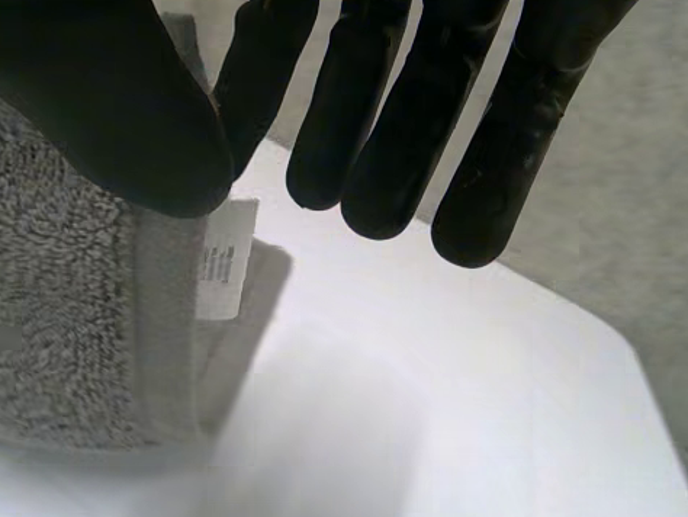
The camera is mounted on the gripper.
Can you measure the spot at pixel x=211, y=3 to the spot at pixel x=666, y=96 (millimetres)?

514 mm

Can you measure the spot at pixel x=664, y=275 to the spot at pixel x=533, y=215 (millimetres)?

147 mm

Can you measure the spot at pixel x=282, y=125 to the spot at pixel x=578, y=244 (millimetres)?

371 mm

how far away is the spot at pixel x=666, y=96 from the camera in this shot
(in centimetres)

58.9 cm

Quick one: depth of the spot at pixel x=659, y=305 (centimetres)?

65.0 cm

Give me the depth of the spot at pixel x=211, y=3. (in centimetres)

68.5 cm

